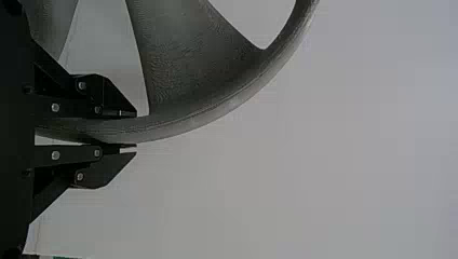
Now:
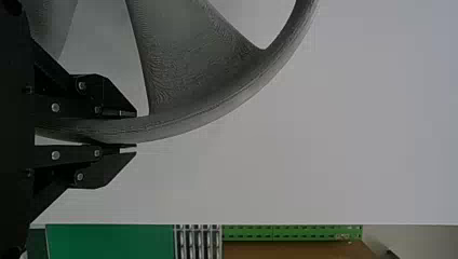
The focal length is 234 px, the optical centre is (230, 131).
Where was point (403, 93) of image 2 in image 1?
[367, 170]
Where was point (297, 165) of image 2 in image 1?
[282, 222]
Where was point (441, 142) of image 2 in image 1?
[398, 213]
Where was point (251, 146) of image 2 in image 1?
[245, 202]
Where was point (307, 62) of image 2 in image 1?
[294, 139]
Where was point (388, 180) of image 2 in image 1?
[356, 242]
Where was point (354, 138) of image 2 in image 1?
[329, 203]
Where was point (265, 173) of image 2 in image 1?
[255, 226]
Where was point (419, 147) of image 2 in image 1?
[381, 215]
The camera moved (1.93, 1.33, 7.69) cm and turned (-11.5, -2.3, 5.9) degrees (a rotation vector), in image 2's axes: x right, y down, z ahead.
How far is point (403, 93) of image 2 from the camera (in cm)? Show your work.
Same point in image 1: (367, 170)
Lens distortion: small
Corrected for the turn = (367, 170) rotated by (11.5, 2.3, -5.9) degrees = (380, 108)
Disparity in x = 380 - 403 = -23 px
Pixels from centre = 380 - 230 = 150 px
Depth = (focal length · move right - pixels from centre · move ahead) / disparity = (234 · 1.93 - 150 · 7.69) / (-23) = (451.62 - 1153.5) / (-23) = -701.88 / (-23) = 30.5 cm
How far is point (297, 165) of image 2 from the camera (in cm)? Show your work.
Same point in image 1: (282, 222)
Lens distortion: small
Corrected for the turn = (282, 222) rotated by (11.5, 2.3, -5.9) degrees = (295, 166)
Disparity in x = 295 - 297 = -2 px, too small to triangulate
Depth ≈ 30.5 cm
